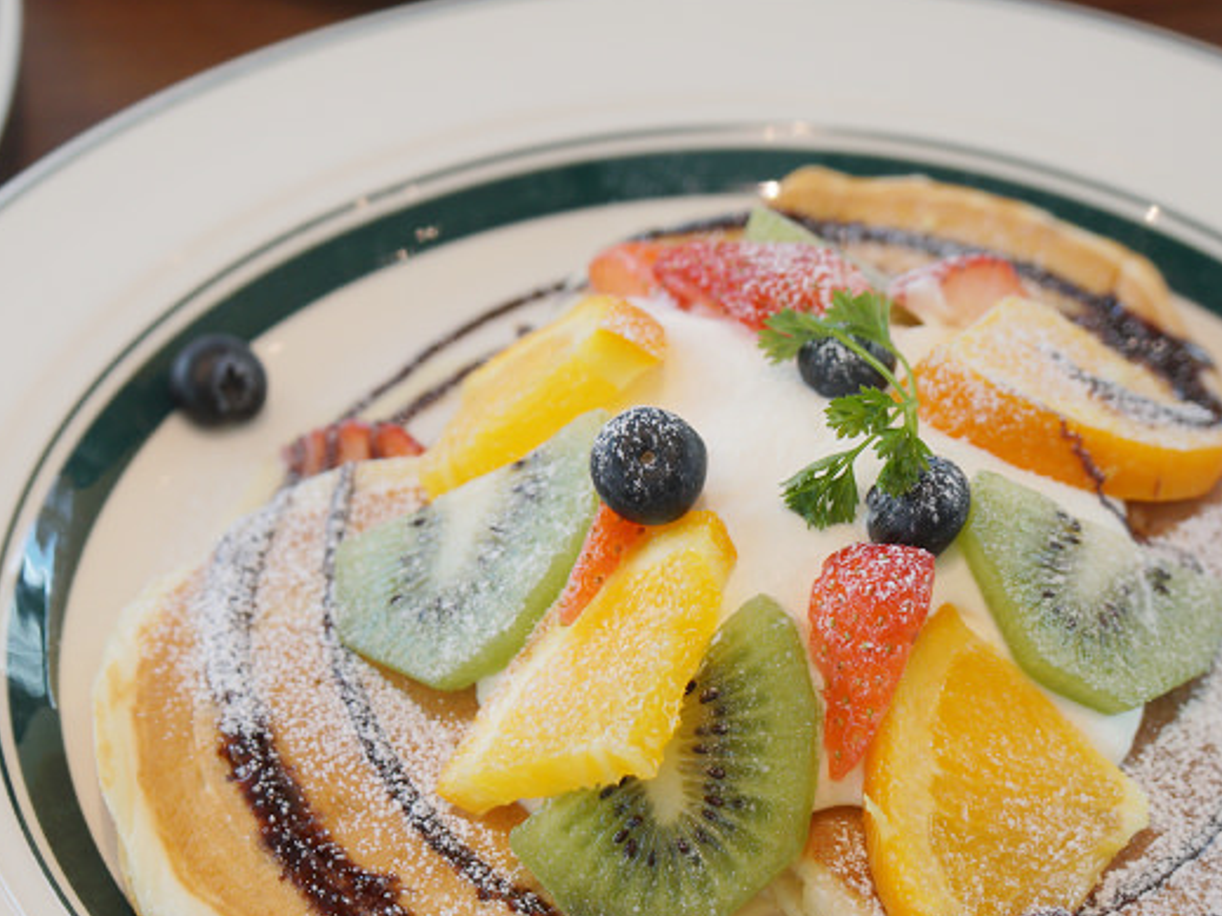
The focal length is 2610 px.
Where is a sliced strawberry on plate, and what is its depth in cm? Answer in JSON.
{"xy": [728, 274], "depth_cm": 39.7}
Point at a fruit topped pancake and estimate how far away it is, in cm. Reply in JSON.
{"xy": [794, 662], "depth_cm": 34.7}
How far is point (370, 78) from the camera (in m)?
0.451
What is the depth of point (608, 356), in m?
0.376
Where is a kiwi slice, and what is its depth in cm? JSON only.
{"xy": [695, 794], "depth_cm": 34.6}
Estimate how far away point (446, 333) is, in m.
0.433
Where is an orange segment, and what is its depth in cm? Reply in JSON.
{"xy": [985, 811], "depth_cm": 34.4}
